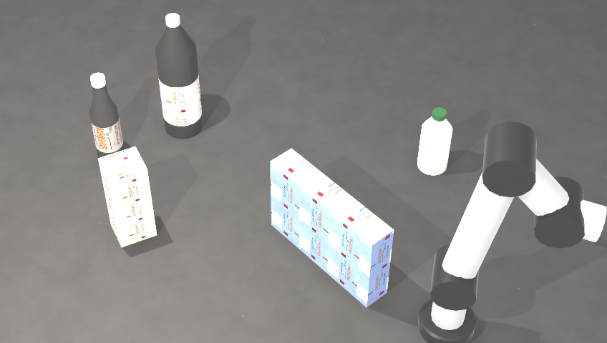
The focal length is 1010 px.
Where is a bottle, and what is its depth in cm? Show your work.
Position in the image: (434, 143)
Edges: (420, 139), (450, 143)
Apparent span = sqrt((450 - 420)^2 + (143 - 139)^2) = 30 px
Real span ≈ 6.4 cm
Depth = focal length * real span / apparent span = 1010 * 6.4 / 30 = 215.5 cm
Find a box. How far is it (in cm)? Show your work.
Position in the image: (128, 196)
Edges: (106, 201), (150, 192)
Apparent span = sqrt((150 - 106)^2 + (201 - 192)^2) = 45 px
Real span ≈ 9.1 cm
Depth = focal length * real span / apparent span = 1010 * 9.1 / 45 = 204.2 cm
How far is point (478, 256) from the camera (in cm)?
174.6
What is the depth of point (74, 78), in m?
2.448
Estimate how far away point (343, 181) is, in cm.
221.7
